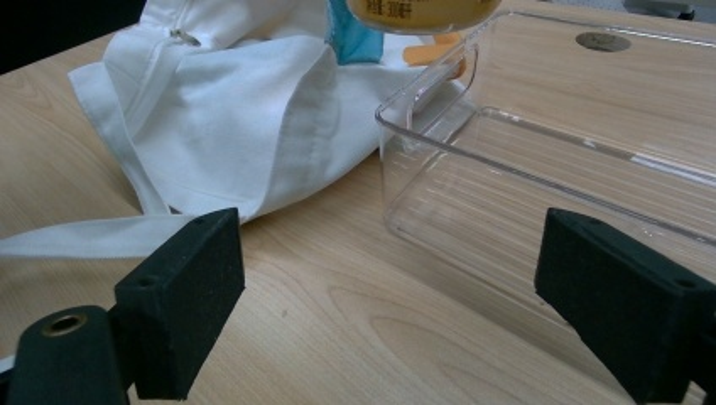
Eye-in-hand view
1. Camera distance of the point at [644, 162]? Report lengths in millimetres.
The point at [644, 162] sits 247 millimetres from the camera.
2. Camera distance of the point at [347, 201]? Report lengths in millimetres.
The point at [347, 201] sits 245 millimetres from the camera.
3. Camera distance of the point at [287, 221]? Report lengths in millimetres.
The point at [287, 221] sits 236 millimetres from the camera.
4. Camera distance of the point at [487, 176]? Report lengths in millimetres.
The point at [487, 176] sits 154 millimetres from the camera.
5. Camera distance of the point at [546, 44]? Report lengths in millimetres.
The point at [546, 44] sits 378 millimetres from the camera.
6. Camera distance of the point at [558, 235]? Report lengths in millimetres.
The point at [558, 235] sits 91 millimetres from the camera.
